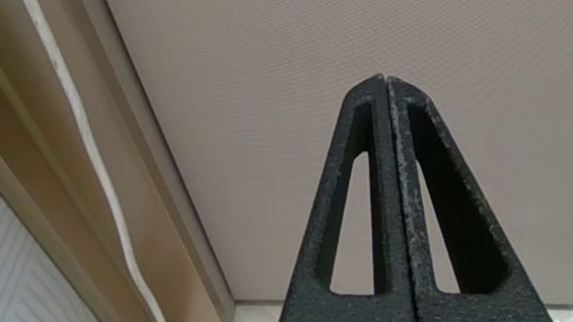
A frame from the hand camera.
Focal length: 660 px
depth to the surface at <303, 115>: 545 millimetres
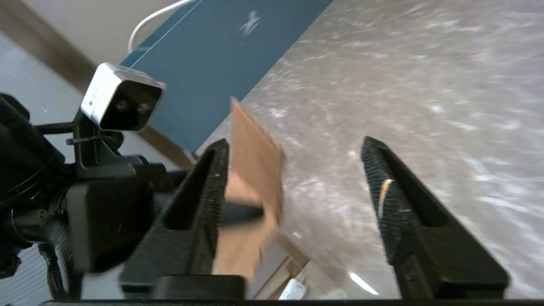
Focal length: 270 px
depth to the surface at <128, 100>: 188 millimetres
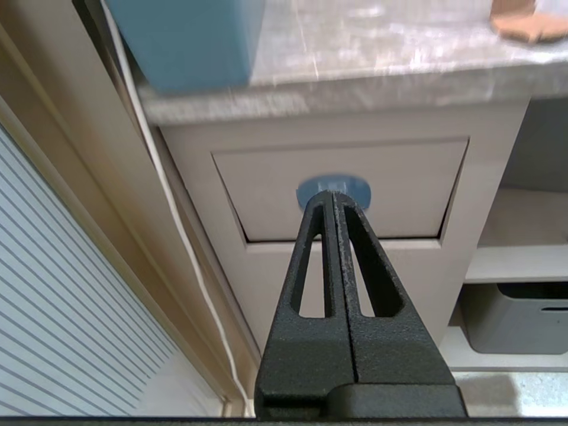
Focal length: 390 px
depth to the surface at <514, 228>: 700 millimetres
